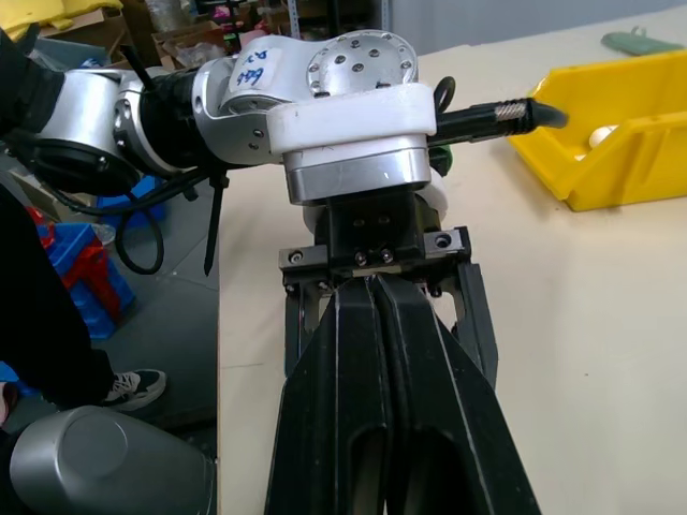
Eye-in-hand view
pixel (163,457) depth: 39 centimeters
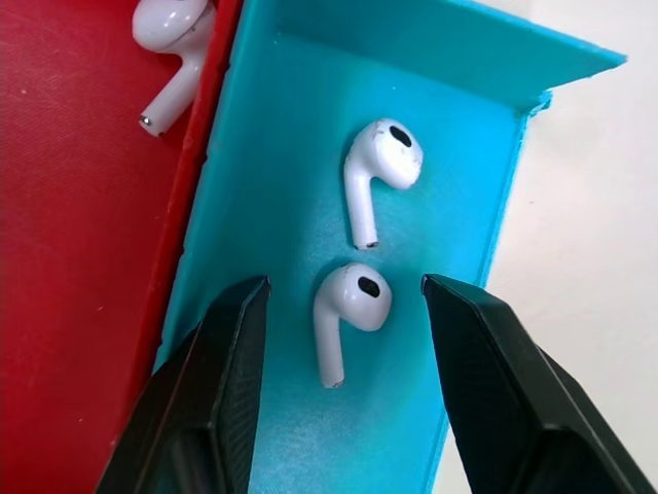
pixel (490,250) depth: 11 centimeters
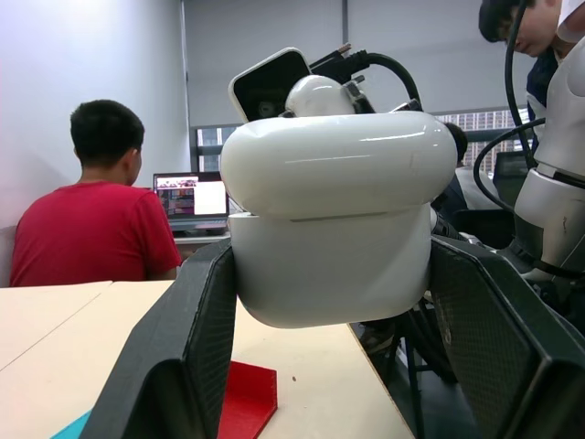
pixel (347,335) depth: 41 centimeters
